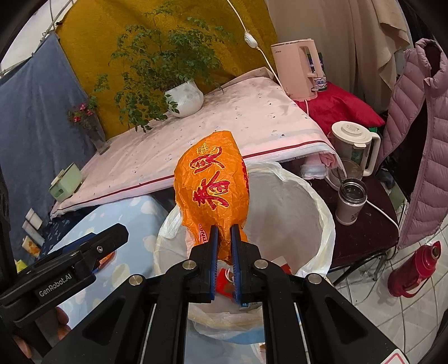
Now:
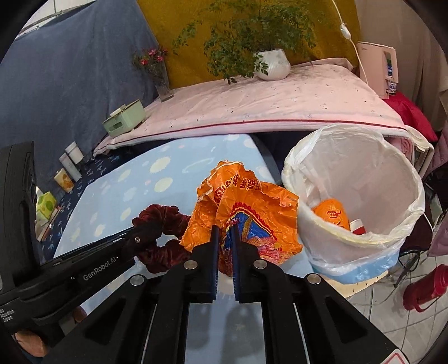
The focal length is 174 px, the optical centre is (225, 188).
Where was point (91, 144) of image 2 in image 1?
[46, 208]
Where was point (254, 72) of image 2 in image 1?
[167, 113]
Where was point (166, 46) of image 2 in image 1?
[95, 97]
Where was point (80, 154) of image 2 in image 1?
[39, 220]
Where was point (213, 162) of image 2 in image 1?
hidden
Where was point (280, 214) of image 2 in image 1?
hidden
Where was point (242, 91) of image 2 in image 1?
[154, 139]
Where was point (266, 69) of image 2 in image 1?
[176, 107]
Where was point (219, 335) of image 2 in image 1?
out of view
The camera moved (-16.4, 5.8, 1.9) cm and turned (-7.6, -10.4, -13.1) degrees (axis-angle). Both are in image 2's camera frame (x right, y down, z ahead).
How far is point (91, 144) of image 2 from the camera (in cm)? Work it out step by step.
Same point in image 1: (46, 208)
Lens distortion: too large to triangulate
Depth by eye ~ 83.2 cm
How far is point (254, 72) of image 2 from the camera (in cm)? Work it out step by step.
Same point in image 1: (167, 113)
Lens distortion: too large to triangulate
Depth by eye ~ 62.8 cm
